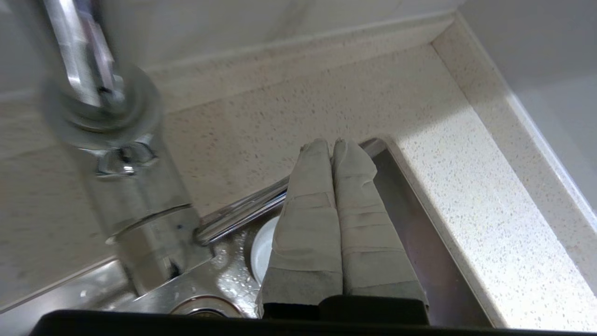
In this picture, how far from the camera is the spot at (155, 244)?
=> ~5.8 inches
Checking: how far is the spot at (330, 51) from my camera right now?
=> ~11.8 inches
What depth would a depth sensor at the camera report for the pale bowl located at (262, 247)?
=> ~16.5 inches
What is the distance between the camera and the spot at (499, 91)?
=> ~15.2 inches
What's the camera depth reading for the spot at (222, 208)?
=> ~9.5 inches
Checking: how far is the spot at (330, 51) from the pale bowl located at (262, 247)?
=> ~10.6 inches
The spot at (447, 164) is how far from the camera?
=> ~13.9 inches
